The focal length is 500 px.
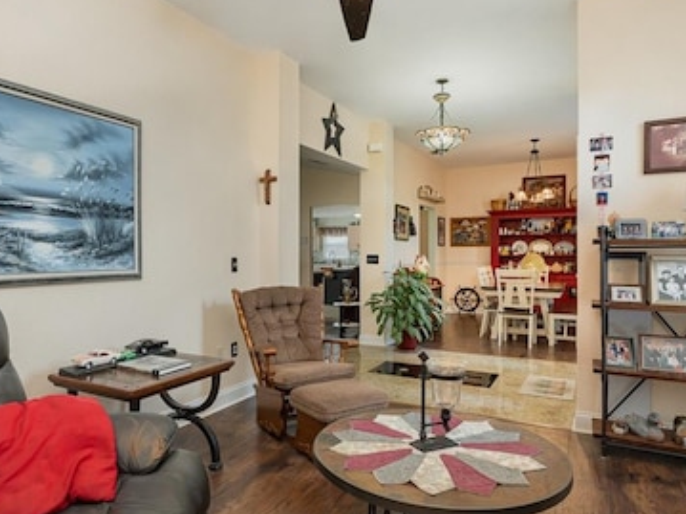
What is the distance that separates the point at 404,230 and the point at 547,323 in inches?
90.9

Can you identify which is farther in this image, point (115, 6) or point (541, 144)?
point (541, 144)

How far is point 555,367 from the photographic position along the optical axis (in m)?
5.47

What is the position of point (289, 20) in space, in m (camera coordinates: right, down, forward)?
(-0.41, -1.76, 3.74)

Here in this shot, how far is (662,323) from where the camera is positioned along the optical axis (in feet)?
11.1

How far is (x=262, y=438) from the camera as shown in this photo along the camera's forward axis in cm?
334

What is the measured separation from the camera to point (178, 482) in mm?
1681

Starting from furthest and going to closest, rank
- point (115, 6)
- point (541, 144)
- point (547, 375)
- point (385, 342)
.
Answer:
point (541, 144) → point (385, 342) → point (547, 375) → point (115, 6)

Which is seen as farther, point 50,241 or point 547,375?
point 547,375

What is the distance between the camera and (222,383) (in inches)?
157

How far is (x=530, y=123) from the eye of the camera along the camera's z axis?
6817 millimetres

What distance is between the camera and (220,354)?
4.00 meters

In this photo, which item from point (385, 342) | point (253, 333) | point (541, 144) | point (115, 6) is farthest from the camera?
point (541, 144)

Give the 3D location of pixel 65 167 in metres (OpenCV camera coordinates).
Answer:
(-1.54, -0.50, 2.69)

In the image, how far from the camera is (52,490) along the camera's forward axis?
1.52 m

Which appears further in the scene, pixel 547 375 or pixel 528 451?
pixel 547 375

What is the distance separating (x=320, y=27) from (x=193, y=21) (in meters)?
0.94

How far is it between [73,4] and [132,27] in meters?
0.42

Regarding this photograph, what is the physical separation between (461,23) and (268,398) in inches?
122

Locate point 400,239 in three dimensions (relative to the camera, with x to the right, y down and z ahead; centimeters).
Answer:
(80, -25, 739)

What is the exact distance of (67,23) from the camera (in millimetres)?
2725

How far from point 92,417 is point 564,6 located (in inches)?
154

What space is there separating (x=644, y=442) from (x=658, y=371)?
43 centimetres
